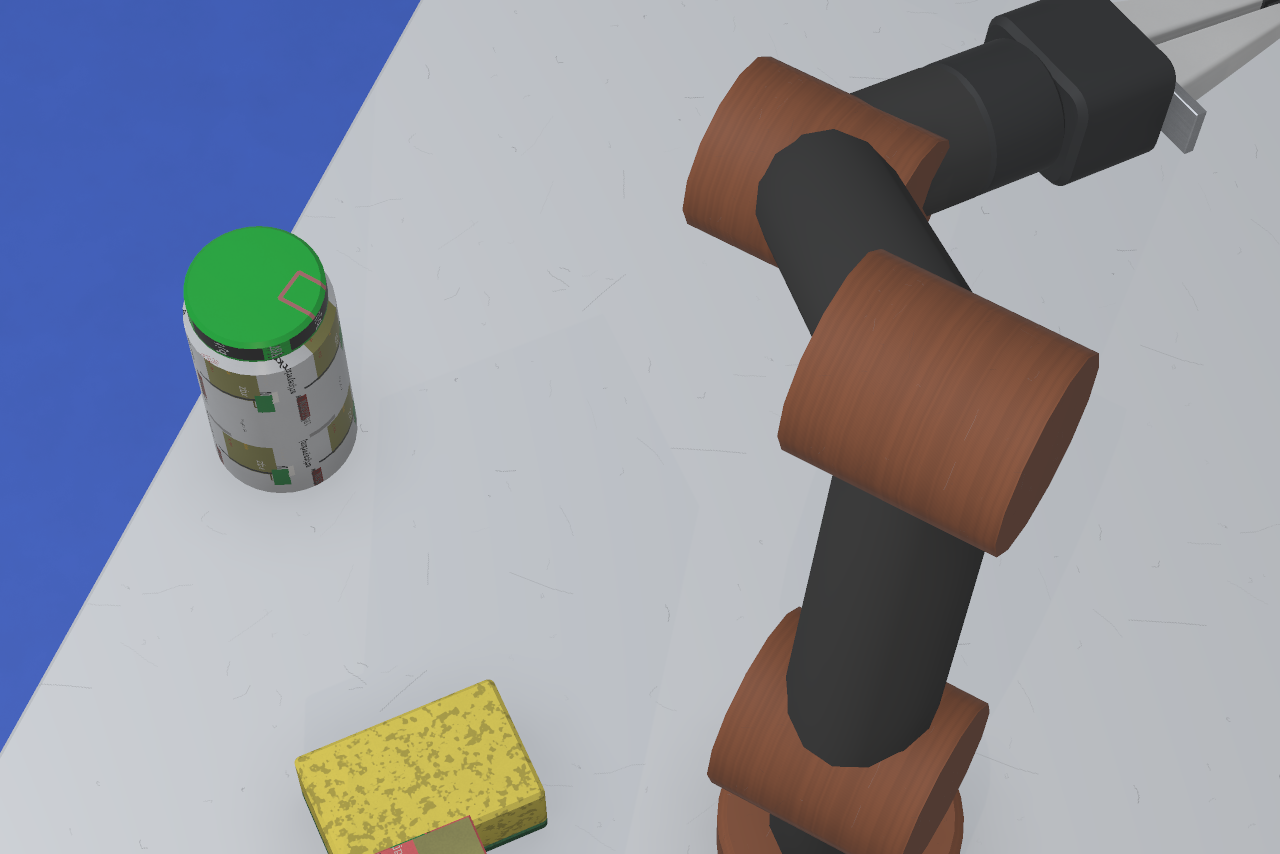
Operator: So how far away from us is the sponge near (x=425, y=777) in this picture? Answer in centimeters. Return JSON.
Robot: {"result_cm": 144}
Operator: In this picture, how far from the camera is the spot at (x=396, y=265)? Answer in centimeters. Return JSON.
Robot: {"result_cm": 160}
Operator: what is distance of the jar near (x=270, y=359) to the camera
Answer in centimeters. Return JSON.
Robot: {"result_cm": 144}
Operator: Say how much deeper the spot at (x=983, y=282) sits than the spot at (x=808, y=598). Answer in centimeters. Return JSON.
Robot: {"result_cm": 31}
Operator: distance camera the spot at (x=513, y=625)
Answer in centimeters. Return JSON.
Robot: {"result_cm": 151}
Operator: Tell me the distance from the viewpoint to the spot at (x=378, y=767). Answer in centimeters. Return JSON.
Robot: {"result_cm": 144}
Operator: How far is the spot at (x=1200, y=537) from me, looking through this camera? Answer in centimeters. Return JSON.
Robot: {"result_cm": 153}
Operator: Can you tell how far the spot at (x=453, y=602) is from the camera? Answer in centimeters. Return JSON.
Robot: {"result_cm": 152}
